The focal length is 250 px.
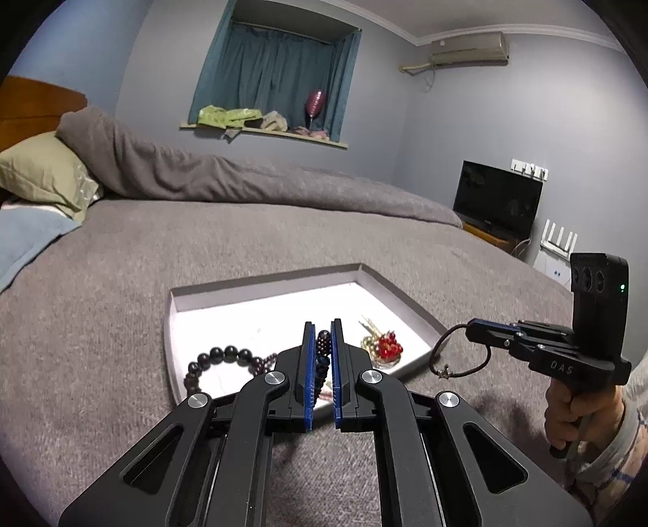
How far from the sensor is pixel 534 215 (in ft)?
3.907

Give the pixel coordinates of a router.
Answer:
(559, 239)

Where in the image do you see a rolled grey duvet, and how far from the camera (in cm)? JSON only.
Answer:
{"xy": [203, 170], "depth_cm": 74.6}

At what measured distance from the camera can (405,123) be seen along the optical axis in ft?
7.992

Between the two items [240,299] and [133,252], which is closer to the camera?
[240,299]

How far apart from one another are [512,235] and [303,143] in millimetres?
1971

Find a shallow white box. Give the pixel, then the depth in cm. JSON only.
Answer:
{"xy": [178, 300], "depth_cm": 26.3}

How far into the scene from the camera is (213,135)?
1795 mm

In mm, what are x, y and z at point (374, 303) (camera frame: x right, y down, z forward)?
(75, 53, 370)

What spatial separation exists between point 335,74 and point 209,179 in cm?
233.8

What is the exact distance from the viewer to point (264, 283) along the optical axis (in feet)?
1.055

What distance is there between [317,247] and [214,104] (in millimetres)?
2361

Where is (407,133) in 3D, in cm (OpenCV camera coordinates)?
(94.0, -151.5, 242.5)

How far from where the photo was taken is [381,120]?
92.72 inches

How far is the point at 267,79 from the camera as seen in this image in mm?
2165

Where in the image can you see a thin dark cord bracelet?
[446, 370]

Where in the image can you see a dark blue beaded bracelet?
(323,349)

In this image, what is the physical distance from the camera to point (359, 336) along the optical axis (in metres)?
0.297

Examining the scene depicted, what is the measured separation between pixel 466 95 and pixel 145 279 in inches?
105.04

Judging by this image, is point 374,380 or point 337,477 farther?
point 337,477

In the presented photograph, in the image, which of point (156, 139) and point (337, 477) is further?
point (156, 139)

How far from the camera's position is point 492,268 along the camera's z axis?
0.641 meters

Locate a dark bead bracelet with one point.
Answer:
(221, 357)
